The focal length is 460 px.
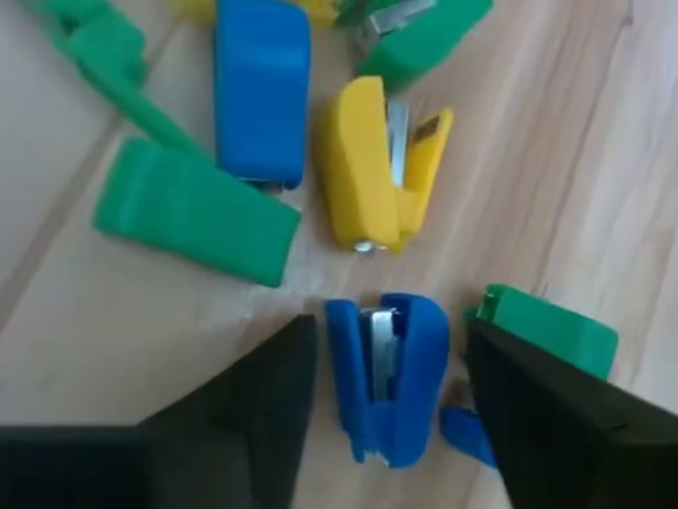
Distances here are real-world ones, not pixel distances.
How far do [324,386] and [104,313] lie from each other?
2.06 inches

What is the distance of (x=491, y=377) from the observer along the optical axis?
89 millimetres

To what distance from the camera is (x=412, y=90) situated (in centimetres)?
12.7

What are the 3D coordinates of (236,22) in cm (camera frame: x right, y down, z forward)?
(-2.0, -4.5, 8.9)

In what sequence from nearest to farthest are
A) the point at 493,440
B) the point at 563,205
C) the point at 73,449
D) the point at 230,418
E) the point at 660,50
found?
the point at 73,449
the point at 230,418
the point at 493,440
the point at 563,205
the point at 660,50

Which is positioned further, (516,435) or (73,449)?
(516,435)

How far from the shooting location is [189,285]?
0.10m

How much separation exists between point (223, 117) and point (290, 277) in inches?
1.58

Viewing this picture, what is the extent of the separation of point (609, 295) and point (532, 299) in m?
0.05

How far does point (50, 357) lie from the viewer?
0.303ft

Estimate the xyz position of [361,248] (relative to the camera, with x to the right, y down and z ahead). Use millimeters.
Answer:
(6, -2, 114)

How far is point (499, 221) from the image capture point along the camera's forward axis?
5.38 inches

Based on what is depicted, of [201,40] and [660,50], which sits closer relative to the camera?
[201,40]

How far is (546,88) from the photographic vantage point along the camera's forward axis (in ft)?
0.48

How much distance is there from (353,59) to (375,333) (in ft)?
0.23

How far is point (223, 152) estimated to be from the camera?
3.64 inches

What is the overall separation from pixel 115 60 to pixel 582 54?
0.14 m

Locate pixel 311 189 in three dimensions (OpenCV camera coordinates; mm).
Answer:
(-7, -16, 114)

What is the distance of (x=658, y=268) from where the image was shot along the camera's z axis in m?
0.16

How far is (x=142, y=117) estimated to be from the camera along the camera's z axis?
86 mm

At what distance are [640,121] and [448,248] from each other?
0.316ft

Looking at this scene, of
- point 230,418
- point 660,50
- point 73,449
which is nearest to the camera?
point 73,449

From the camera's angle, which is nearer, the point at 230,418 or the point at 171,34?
the point at 230,418
